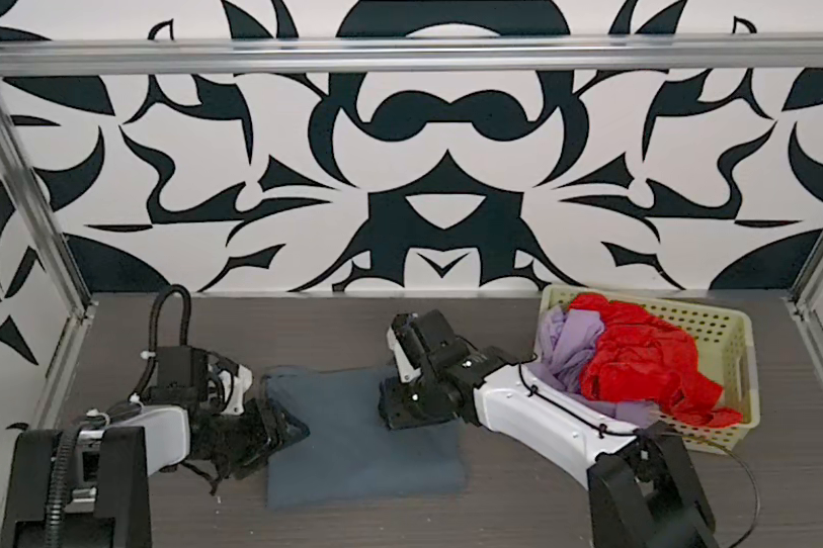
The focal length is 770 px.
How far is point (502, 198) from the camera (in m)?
1.15
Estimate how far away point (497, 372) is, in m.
0.80
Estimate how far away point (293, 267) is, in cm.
123.5
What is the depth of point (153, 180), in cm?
111.5
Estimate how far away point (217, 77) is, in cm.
99.8
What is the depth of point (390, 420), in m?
0.97
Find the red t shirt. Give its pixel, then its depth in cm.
(638, 358), 100.3 cm
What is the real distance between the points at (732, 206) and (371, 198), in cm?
54.8
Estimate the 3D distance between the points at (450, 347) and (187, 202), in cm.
52.2
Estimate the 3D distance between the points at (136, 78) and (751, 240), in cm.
93.2
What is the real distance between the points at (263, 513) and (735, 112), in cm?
82.8
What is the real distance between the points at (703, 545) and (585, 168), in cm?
62.7
